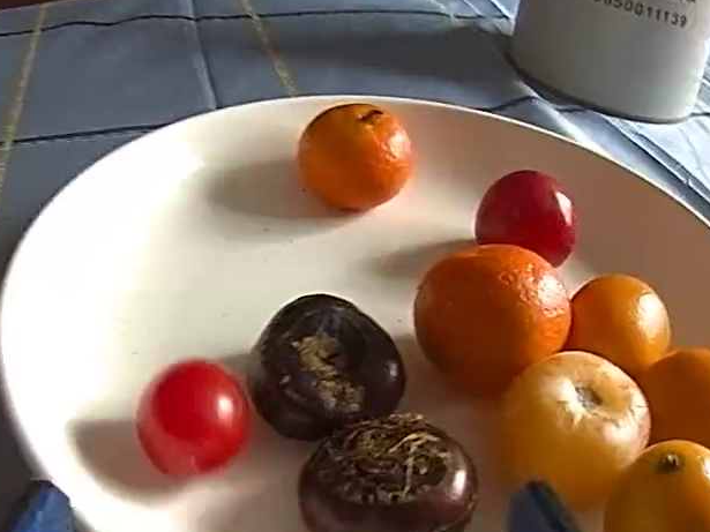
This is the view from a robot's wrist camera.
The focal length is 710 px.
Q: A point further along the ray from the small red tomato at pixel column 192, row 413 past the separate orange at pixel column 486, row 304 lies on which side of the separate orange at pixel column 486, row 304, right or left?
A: right
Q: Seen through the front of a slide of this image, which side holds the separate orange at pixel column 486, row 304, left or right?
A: right
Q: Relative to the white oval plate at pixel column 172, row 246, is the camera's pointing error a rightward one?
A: yes
